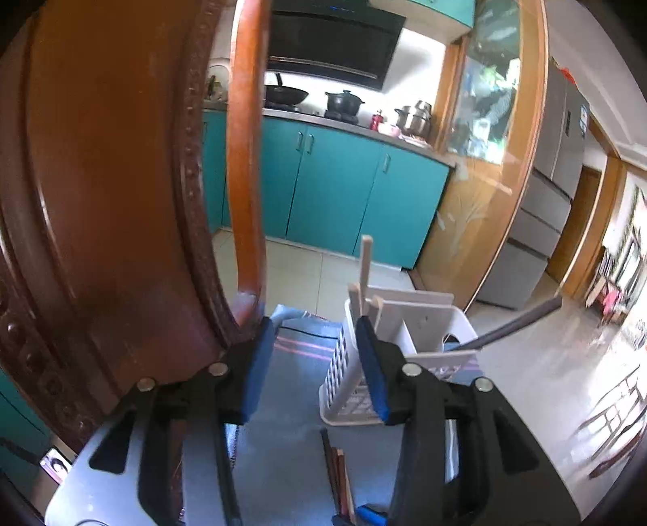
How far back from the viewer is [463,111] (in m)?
1.15

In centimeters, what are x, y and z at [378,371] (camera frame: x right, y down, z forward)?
(2.3, 3.9, 8.1)

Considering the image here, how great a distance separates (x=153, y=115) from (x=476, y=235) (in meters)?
1.22

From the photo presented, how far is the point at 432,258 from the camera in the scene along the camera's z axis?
137.5 centimetres

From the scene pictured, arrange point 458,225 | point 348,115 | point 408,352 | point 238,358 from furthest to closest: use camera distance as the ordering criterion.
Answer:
point 348,115, point 458,225, point 408,352, point 238,358

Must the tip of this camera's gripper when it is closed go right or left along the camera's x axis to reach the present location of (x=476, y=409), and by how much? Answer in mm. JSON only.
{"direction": "right", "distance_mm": 49}

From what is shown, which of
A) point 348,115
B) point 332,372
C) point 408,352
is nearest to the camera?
point 408,352

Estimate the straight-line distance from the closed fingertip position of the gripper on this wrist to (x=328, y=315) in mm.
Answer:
1004

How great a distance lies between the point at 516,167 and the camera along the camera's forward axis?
2.317 ft

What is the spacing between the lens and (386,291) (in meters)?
0.24

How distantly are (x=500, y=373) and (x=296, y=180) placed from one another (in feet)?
5.11

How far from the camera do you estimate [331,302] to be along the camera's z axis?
1197 millimetres

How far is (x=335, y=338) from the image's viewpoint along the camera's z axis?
0.37 m

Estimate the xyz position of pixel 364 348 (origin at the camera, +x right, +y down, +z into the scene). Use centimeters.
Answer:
(2.2, 3.7, 10.2)

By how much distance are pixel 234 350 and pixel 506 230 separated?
1.06 metres

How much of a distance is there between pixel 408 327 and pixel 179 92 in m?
0.29

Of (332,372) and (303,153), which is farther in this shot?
(303,153)

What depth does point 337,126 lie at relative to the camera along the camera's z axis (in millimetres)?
1171

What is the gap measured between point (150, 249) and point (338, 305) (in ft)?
3.66

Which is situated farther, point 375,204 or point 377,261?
point 377,261

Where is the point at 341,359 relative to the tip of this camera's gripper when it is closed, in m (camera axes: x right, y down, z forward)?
(0.029, 0.062, 0.102)

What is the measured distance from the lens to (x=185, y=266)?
0.15m

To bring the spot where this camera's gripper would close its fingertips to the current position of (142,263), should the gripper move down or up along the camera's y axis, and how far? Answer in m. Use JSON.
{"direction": "up", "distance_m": 0.034}

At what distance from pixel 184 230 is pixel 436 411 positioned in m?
0.15

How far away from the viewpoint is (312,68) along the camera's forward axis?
1.35 metres

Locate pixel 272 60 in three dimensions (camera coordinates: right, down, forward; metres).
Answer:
(-0.282, -1.422, 1.317)

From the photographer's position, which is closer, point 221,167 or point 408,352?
point 408,352
